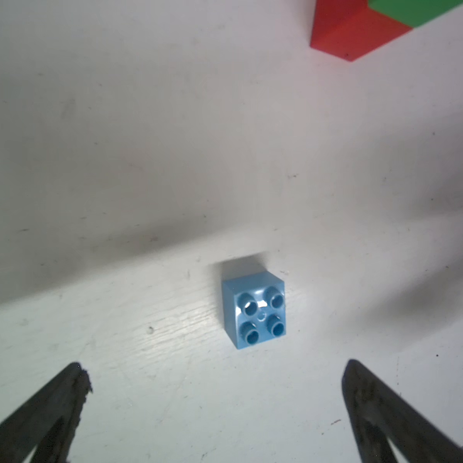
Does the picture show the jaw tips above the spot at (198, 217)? No.
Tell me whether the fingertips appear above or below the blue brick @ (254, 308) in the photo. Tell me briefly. In the photo, the fingertips are below the blue brick @ (254, 308).
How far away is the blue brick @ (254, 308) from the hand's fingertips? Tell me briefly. About 5.1cm from the blue brick @ (254, 308).
